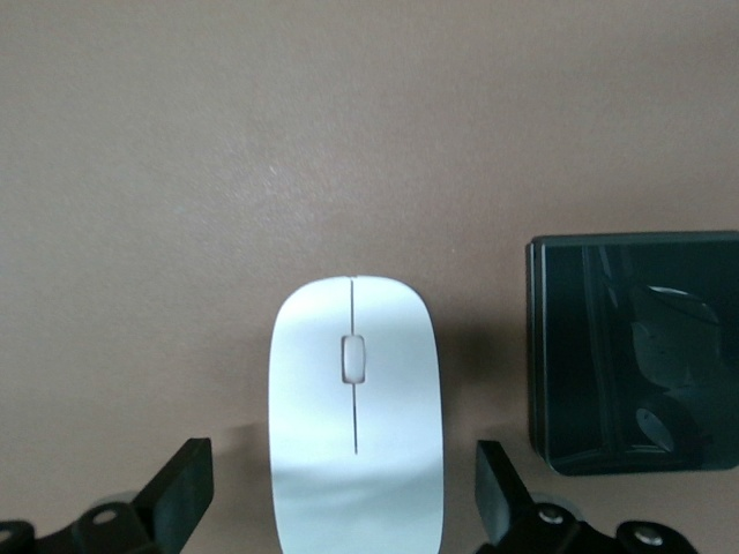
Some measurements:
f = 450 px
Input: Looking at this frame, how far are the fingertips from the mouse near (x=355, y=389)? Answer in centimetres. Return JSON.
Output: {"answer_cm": 2.8}
